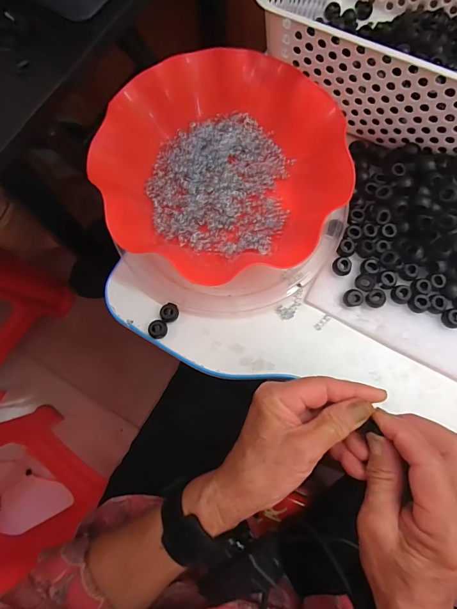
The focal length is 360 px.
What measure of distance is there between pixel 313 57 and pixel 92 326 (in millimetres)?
979

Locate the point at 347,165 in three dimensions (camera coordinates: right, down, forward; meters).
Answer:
(0.104, -0.122, 0.319)

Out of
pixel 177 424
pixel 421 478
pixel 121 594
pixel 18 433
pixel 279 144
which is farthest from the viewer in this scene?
pixel 18 433

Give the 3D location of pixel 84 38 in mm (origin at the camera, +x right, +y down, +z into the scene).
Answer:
(-128, -237, 322)

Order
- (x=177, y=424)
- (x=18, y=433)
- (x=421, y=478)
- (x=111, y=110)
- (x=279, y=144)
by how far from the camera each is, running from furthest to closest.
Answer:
(x=18, y=433)
(x=177, y=424)
(x=279, y=144)
(x=111, y=110)
(x=421, y=478)

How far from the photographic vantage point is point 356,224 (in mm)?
355

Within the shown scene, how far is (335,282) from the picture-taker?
1.154 ft

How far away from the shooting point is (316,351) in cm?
34.1

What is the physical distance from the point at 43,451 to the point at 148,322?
21.99 inches

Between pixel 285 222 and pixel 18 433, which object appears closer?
pixel 285 222

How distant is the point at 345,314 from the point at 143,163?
0.249m

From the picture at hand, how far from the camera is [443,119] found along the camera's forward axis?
314 millimetres

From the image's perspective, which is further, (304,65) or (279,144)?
(279,144)

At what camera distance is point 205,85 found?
0.359 metres

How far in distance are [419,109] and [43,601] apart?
0.509 m

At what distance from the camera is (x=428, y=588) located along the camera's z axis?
0.706ft

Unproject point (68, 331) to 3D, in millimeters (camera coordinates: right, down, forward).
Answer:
(-469, 80, 1067)

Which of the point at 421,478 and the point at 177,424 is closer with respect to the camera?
the point at 421,478

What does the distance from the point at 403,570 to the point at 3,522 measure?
1.045 m

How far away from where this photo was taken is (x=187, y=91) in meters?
0.361

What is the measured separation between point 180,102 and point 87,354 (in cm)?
93.8

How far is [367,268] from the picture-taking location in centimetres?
34.3

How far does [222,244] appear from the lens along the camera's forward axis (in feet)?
1.171
